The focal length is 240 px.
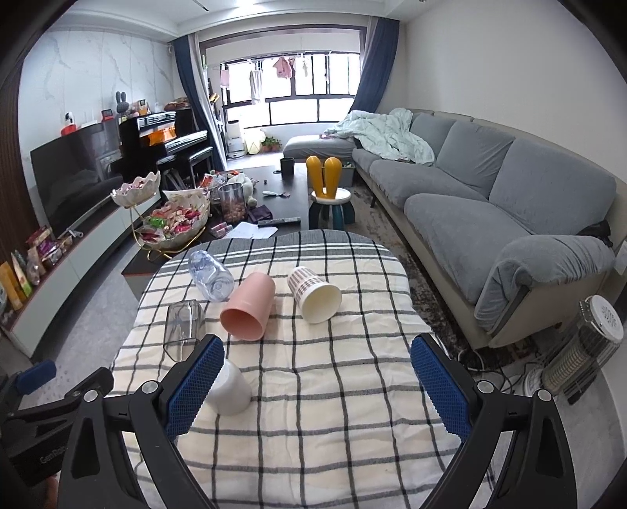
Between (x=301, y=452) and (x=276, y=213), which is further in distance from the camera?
(x=276, y=213)

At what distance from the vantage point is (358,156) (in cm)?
200.4

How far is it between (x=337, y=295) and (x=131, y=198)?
2.229 feet

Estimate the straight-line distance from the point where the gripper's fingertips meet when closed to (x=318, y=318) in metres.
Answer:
0.27

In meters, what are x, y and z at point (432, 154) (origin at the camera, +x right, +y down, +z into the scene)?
(0.970, -0.972, 1.702)

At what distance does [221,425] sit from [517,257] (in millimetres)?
663

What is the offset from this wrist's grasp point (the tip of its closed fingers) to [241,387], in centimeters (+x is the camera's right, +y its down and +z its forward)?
(-9.6, 11.3, 14.1)

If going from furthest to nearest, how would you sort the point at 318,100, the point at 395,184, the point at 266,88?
the point at 318,100 → the point at 266,88 → the point at 395,184

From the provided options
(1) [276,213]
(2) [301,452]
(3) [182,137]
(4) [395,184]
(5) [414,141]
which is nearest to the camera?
(2) [301,452]

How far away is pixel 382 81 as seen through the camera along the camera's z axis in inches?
95.92

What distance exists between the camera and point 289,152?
2351 millimetres

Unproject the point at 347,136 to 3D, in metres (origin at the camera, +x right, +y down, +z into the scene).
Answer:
(0.330, -1.433, 2.318)

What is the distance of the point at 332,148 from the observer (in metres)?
2.27

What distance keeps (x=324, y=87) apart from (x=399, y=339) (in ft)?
15.91

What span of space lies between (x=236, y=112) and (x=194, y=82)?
5.619 feet

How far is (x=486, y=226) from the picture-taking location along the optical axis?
32.61 inches

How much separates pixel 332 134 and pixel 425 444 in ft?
9.70

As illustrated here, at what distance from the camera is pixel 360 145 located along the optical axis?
2071 millimetres

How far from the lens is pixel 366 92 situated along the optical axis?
2.55m

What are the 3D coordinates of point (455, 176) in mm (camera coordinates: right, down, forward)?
(983, -659, 1425)

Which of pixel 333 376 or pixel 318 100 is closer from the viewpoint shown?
pixel 333 376

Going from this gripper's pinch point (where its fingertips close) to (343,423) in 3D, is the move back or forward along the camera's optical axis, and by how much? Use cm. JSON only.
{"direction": "forward", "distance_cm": 13.2}

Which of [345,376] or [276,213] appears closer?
[345,376]

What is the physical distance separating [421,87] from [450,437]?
328.7cm

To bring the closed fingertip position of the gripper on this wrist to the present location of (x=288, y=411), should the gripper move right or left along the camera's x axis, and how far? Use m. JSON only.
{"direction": "left", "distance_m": 0.039}

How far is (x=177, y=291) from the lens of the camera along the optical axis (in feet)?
1.51

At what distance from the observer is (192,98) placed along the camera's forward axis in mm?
2372
